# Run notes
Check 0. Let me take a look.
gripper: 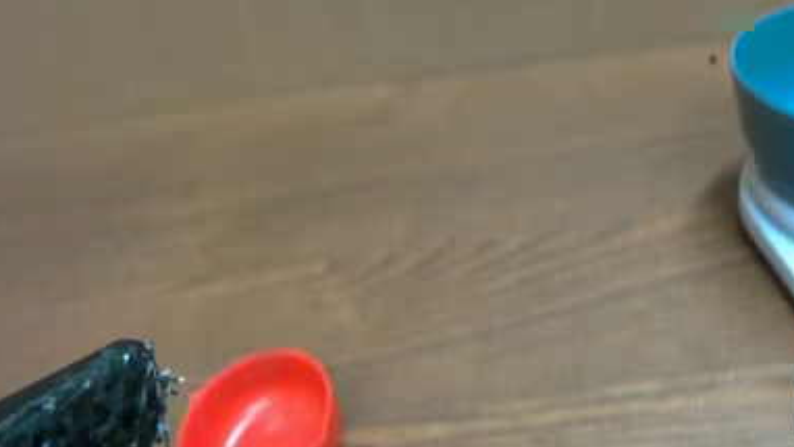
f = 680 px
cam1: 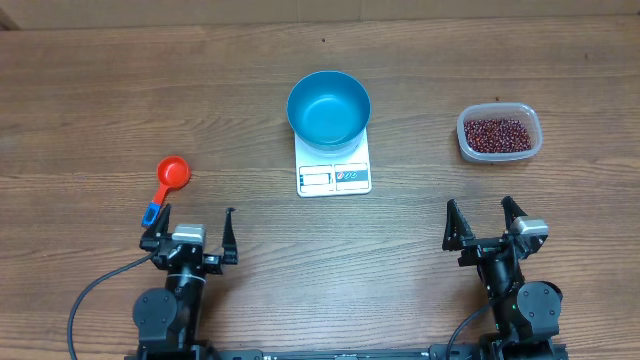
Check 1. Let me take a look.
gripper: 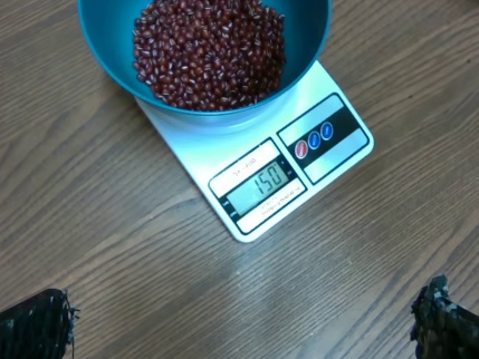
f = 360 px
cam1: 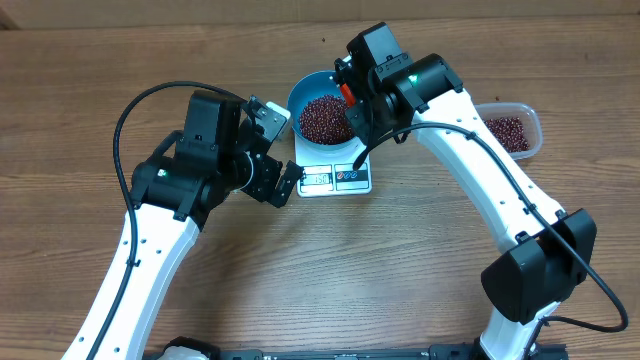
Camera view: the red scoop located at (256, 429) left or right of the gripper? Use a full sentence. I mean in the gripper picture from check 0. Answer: In the photo, the red scoop located at (256, 429) is found to the left of the gripper.
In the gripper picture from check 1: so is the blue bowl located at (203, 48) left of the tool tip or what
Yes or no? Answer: yes
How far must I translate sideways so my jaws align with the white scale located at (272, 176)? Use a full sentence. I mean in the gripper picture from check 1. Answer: In the left-right direction, the white scale located at (272, 176) is displaced from the claw by 22 millimeters right.
